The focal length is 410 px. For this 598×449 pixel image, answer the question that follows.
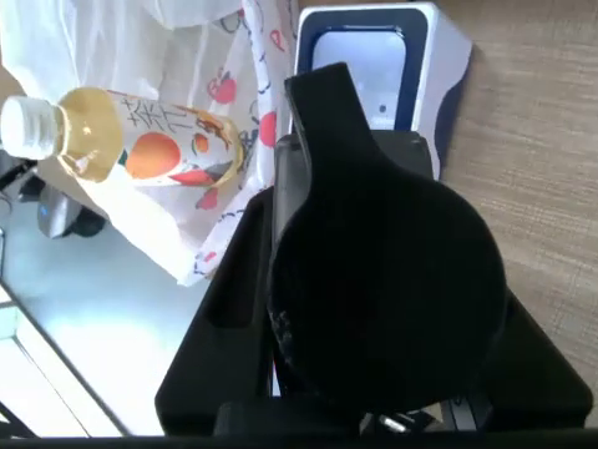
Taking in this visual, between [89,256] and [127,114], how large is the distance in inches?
73.95

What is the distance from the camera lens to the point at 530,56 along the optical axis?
0.756 feet

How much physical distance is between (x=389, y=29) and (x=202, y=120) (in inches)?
7.41

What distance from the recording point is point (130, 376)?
1711 mm

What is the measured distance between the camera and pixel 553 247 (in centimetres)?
22.3

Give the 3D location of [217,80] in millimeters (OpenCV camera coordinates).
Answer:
(-79, -140, 397)

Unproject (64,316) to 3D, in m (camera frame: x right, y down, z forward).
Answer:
(-1.192, 0.465, 2.081)

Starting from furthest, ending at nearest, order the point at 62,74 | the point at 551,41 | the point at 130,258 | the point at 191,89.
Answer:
the point at 130,258
the point at 191,89
the point at 62,74
the point at 551,41

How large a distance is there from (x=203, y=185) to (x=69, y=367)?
2101 mm

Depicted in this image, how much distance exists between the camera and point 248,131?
37.3 centimetres

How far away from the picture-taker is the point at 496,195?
24.1 cm

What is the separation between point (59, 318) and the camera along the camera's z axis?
2.119 m

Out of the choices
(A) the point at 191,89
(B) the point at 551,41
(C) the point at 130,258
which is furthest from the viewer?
(C) the point at 130,258

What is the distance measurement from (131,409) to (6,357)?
3.666ft

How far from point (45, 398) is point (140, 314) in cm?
88.1

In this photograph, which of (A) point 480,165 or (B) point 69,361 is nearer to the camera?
(A) point 480,165

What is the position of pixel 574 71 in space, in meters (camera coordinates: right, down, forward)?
(0.150, -0.083, 0.218)

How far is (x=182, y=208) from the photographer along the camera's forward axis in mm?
365

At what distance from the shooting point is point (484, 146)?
0.807ft

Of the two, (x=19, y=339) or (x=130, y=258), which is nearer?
(x=130, y=258)

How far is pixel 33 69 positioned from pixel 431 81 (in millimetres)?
311

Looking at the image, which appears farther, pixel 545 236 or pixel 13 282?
pixel 13 282

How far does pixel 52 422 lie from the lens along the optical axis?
1932 millimetres
